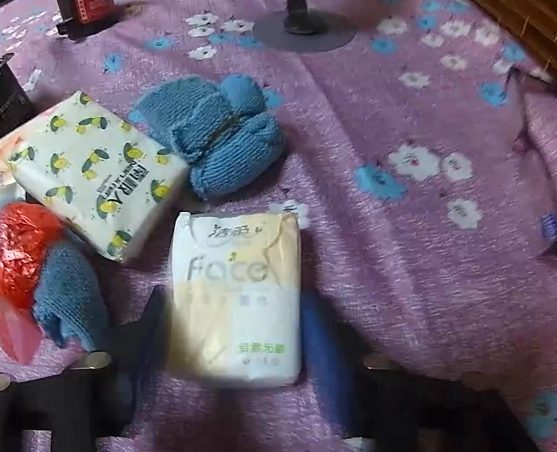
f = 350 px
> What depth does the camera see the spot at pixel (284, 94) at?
~196mm.
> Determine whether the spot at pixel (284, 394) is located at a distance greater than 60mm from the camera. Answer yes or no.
Yes.
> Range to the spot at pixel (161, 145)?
~142mm.
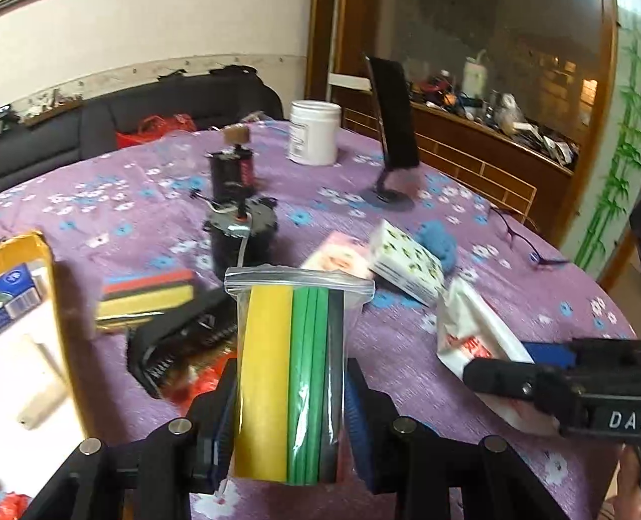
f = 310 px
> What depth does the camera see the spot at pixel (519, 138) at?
~822mm.
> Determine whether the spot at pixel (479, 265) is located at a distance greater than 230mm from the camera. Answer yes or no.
Yes.
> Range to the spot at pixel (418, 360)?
~211mm.
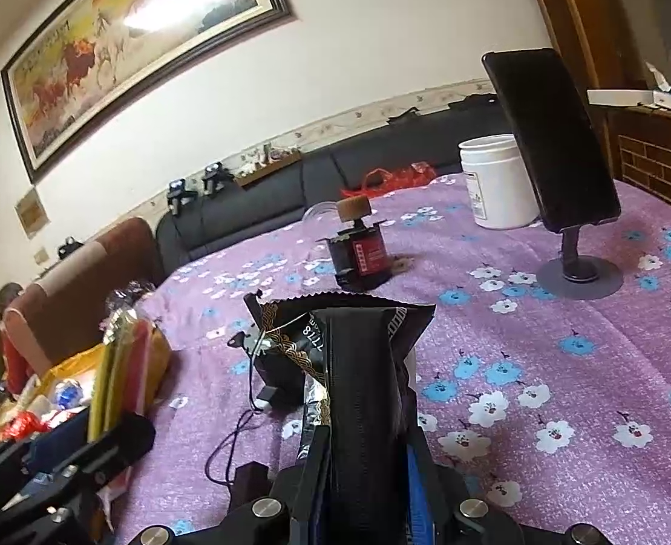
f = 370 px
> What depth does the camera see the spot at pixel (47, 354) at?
~1081mm.
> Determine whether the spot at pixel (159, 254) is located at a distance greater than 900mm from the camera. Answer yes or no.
Yes.
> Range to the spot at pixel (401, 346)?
~133mm.
